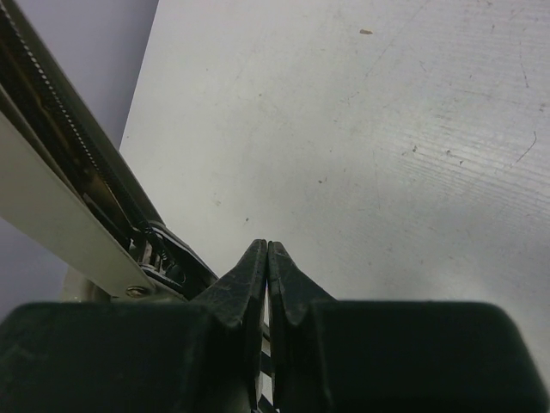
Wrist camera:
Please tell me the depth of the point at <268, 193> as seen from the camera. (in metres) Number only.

0.345

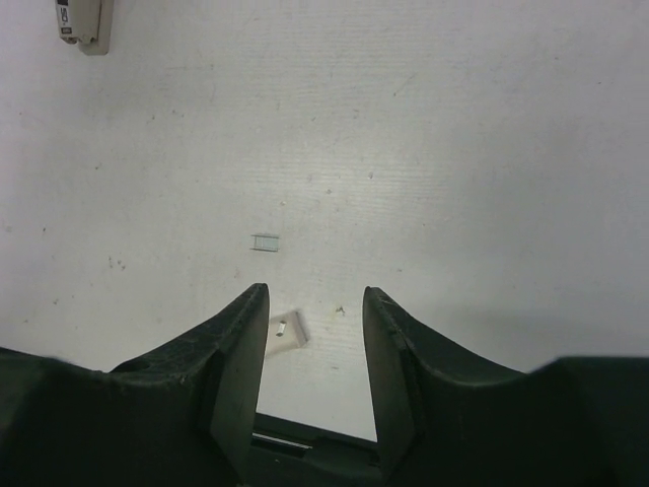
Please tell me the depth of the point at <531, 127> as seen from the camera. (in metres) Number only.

0.294

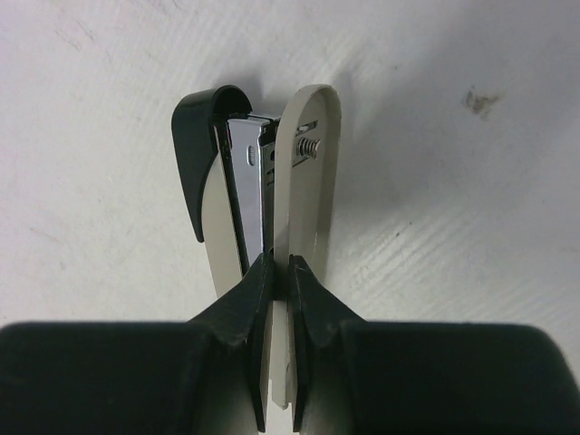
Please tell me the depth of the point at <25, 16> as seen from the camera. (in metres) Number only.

0.170

